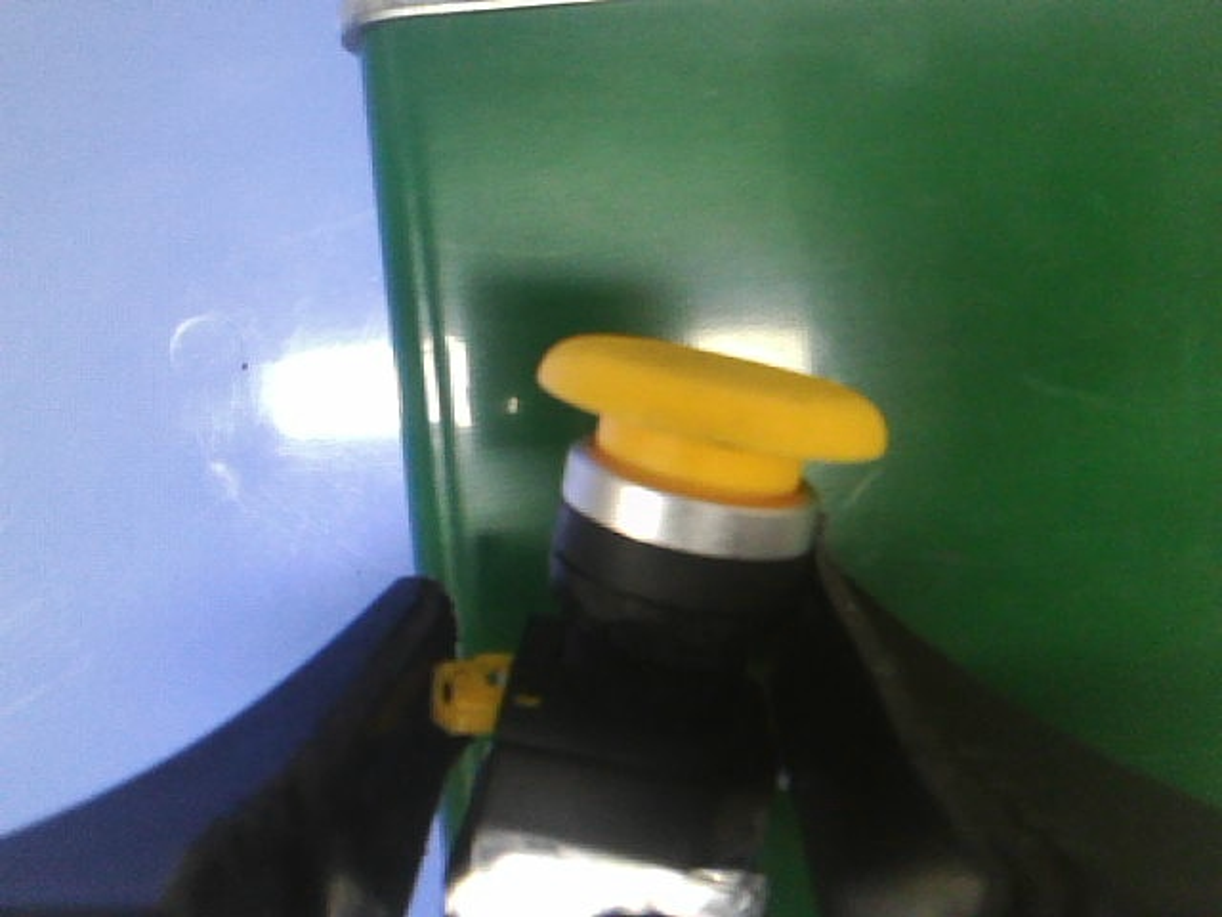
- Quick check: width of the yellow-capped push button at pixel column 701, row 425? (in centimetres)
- About 1.6 centimetres.
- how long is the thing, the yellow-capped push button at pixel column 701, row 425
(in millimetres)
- That's around 36 millimetres.
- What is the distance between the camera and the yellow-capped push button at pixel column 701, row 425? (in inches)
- 3.9 inches or so.
